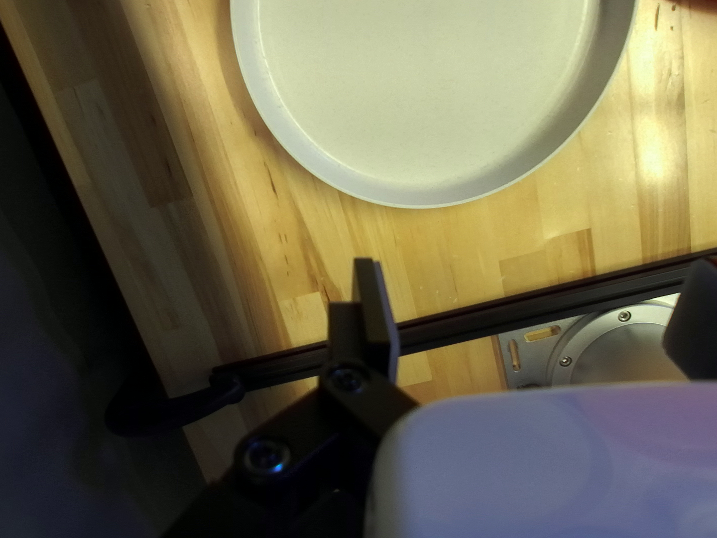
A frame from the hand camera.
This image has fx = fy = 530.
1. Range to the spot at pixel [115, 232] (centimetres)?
39.3 centimetres
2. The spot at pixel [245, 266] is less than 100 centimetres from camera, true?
yes
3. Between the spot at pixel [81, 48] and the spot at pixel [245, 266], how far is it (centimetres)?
18.8 centimetres
